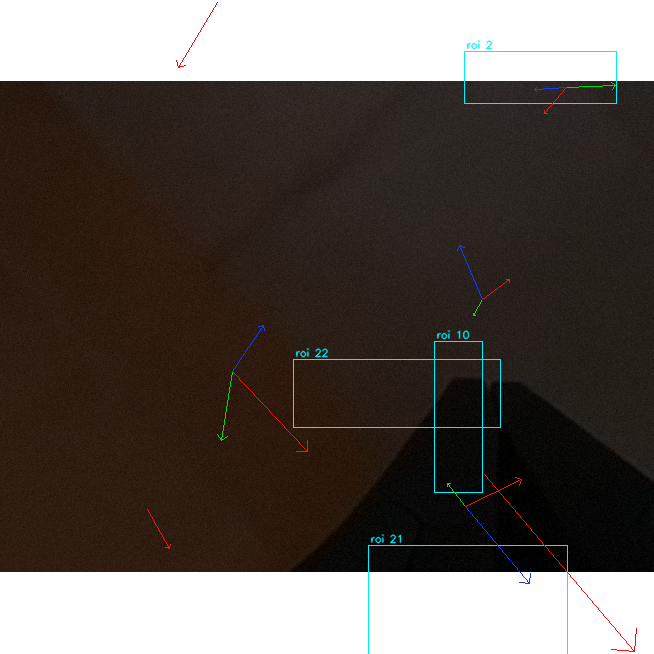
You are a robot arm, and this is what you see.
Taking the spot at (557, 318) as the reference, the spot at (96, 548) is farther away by 3.8 cm.
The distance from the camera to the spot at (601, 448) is 8.4 cm.
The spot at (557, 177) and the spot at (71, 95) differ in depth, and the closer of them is the spot at (557, 177).
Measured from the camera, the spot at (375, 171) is 16.8 cm away.
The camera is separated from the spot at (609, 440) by 16.4 cm.
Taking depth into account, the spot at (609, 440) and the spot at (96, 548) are 11.3 cm apart.
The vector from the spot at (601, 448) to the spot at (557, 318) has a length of 8.2 cm.
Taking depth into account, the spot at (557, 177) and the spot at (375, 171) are 3.4 cm apart.
